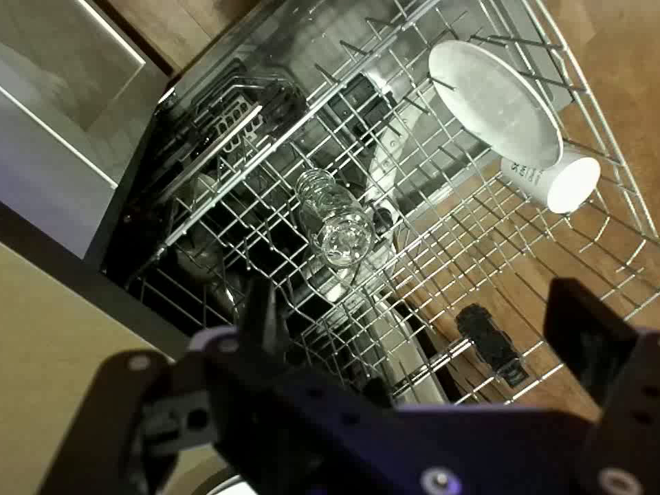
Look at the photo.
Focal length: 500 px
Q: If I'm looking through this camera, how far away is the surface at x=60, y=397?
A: 37.0 cm.
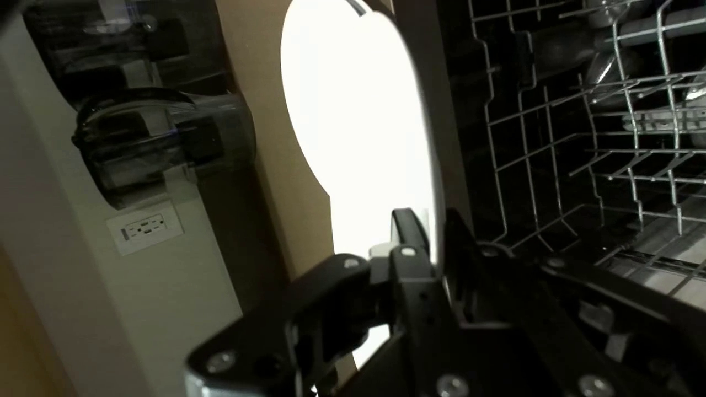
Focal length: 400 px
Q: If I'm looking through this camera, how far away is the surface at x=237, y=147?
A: 71.2 cm.
